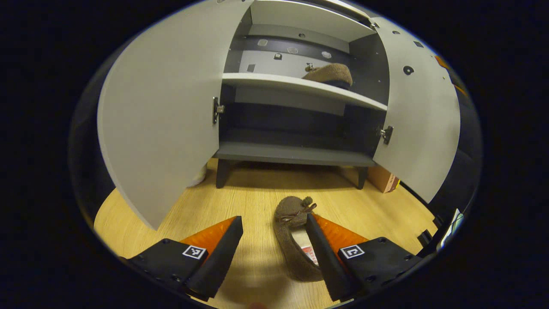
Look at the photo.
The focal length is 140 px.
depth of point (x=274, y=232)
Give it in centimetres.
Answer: 25.2 cm
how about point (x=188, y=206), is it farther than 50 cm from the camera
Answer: No
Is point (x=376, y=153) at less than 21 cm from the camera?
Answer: No
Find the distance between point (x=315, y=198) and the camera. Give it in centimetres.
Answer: 37.5 cm
